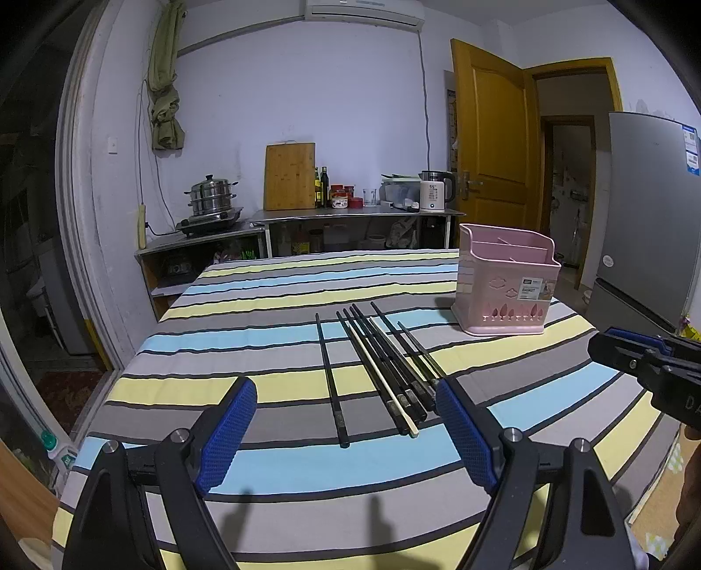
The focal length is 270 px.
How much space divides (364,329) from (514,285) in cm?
21.8

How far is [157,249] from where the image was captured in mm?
1112

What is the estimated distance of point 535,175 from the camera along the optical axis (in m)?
1.485

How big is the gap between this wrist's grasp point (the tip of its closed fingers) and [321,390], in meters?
0.150

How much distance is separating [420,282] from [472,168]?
1.355 m

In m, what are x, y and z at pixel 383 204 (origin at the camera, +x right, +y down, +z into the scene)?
(0.240, -0.671, 1.674)

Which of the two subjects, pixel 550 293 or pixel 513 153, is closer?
pixel 550 293

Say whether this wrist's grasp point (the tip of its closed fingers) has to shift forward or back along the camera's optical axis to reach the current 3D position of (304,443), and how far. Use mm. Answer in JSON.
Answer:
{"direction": "forward", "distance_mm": 77}

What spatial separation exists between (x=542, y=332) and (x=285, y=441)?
0.386m

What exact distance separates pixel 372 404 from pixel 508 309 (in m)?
0.234

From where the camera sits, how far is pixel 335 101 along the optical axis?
4.543ft

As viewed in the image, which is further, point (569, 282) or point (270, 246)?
point (569, 282)

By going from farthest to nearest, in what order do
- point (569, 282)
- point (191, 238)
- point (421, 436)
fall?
point (569, 282)
point (191, 238)
point (421, 436)

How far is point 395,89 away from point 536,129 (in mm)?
1104

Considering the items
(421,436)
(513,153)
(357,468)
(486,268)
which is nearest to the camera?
(357,468)

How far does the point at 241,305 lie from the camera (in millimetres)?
441

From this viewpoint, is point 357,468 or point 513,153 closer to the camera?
point 357,468

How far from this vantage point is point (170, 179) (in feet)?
4.464

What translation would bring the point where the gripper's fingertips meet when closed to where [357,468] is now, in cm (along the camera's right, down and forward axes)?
(0.8, 9.3, 5.4)

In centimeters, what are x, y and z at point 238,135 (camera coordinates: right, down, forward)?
(-69.7, -109.2, 136.5)

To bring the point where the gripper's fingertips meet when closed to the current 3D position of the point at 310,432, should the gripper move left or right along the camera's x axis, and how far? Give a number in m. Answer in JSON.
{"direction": "left", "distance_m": 0.032}

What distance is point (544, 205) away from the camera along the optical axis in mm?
2504

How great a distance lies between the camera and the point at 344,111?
1427 mm

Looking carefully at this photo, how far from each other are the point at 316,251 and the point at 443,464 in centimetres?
159.0

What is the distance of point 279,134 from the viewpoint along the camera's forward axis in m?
1.425

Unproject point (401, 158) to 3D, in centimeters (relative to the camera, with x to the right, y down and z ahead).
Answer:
(37.9, -102.4, 162.9)

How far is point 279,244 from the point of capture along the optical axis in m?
1.560
